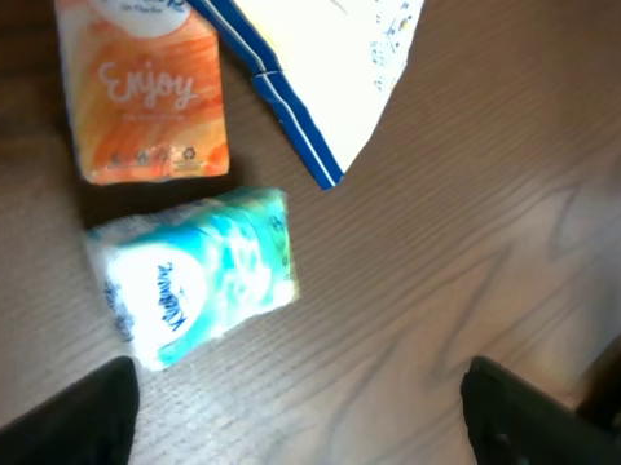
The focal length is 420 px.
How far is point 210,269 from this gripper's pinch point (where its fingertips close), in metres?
0.064

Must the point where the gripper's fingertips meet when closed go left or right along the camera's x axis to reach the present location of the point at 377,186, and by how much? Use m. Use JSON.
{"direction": "right", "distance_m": 0.041}

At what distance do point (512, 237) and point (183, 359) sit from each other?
0.767 feet

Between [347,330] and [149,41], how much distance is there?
0.563ft

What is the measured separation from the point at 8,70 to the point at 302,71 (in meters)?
0.105

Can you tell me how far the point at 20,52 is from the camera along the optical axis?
146mm

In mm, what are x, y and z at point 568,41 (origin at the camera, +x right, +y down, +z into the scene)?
(182, -135, 299)

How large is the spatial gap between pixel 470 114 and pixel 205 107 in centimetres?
17.9

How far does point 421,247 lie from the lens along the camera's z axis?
0.256 metres

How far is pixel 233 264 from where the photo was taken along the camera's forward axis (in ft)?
0.506

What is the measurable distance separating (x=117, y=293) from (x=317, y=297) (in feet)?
0.370

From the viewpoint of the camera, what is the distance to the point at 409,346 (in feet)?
0.860

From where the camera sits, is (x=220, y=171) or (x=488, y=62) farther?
(x=488, y=62)

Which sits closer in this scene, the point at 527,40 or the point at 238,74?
the point at 238,74

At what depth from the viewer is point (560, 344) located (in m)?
0.348

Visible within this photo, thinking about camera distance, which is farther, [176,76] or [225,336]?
[225,336]

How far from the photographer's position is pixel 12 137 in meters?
0.148

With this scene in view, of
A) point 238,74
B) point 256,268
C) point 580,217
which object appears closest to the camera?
point 256,268

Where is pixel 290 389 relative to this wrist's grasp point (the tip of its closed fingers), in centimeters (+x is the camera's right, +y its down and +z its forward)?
(-0.7, 5.0, 12.8)

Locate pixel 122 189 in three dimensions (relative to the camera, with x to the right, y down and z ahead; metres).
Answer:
(-0.077, -0.018, 0.169)

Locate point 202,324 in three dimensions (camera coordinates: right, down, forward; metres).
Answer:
(-0.039, 0.033, 0.149)

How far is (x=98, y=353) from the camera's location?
0.173 m

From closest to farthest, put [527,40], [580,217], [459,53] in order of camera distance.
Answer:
[459,53]
[527,40]
[580,217]

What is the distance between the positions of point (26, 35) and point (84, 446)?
0.477ft

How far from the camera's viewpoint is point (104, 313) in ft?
0.565

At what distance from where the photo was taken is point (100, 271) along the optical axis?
14.1cm

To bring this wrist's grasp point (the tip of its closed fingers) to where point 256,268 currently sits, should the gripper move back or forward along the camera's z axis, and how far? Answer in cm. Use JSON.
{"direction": "forward", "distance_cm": 6.8}
